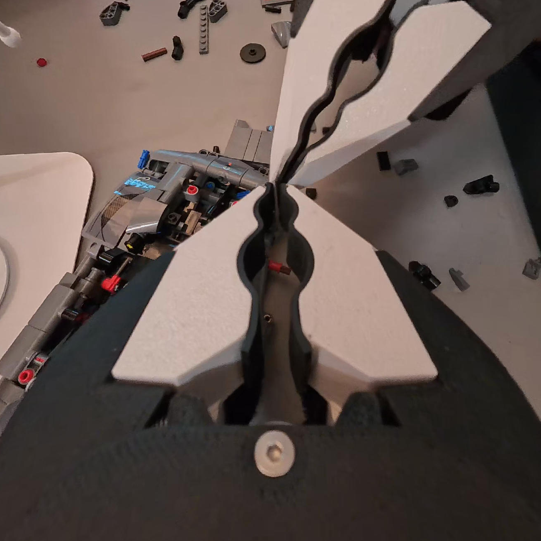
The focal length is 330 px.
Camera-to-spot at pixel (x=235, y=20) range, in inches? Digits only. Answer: 11.7
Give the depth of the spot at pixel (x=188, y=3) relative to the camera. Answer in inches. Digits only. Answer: 11.7
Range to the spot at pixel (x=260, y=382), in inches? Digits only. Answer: 8.5
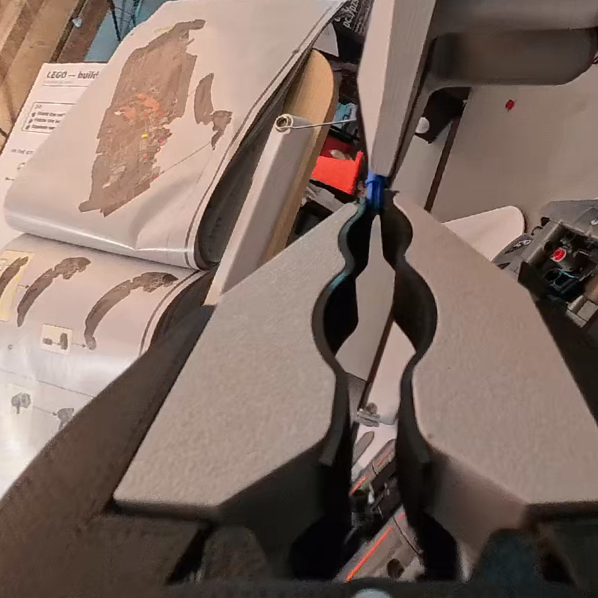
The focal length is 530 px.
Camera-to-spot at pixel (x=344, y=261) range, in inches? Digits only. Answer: 4.1
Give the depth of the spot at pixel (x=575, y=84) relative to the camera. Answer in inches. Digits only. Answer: 13.5
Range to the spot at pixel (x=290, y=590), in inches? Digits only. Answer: 2.2
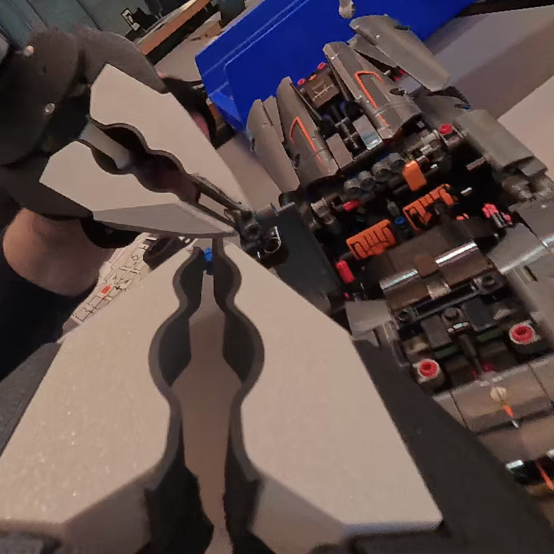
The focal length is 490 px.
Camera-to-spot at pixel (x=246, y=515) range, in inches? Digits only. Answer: 2.9
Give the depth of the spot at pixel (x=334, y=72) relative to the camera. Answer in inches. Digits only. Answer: 12.1
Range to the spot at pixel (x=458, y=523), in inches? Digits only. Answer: 2.6
